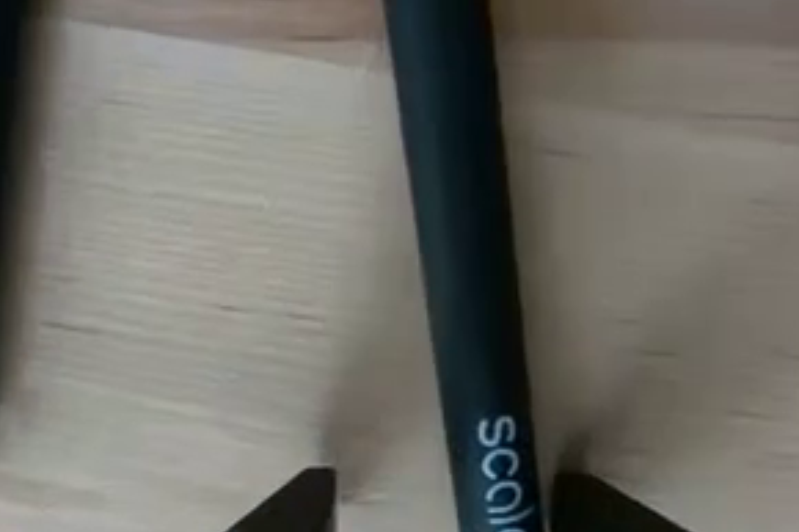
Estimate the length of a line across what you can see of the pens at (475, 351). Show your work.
Actual span ~ 1.0 cm
Edge pixels: (434, 357), (524, 346)
Span in pixels = sqrt((524 - 434)**2 + (357 - 346)**2) = 91 px
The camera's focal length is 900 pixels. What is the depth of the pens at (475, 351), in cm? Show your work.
Depth = focal length * actual span / span in pixels = 900 * 1.0 / 91 = 9.9 cm
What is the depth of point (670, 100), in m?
0.093
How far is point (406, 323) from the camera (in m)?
0.104
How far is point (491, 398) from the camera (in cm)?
10.1
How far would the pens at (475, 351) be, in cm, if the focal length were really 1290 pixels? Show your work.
Depth = focal length * actual span / span in pixels = 1290 * 1.0 / 91 = 14.2 cm
